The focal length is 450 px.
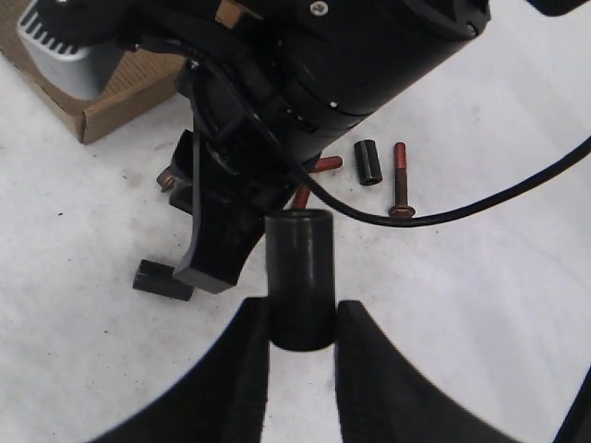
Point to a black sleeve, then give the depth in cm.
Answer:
(300, 275), 11.3 cm

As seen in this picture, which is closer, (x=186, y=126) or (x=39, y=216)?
(x=39, y=216)

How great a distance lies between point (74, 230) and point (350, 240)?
7.32 inches

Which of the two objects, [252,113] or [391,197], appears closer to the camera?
[252,113]

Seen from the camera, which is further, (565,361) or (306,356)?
(565,361)

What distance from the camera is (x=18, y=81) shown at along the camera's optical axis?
0.29 meters

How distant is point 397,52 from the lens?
0.451 feet

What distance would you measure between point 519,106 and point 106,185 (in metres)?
0.40

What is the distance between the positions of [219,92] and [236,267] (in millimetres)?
69

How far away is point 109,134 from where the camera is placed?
29.9cm

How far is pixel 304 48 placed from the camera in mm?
149

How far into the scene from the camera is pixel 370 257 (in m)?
0.34

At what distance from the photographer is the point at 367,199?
0.36 metres

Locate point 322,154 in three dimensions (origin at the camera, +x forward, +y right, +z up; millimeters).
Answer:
(359, 21, 37)

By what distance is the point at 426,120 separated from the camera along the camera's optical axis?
415 millimetres

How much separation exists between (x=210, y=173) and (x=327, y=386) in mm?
184

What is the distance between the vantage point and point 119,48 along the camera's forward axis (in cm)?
15.0

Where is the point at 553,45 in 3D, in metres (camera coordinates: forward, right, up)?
(0.533, 0.298, 0.181)
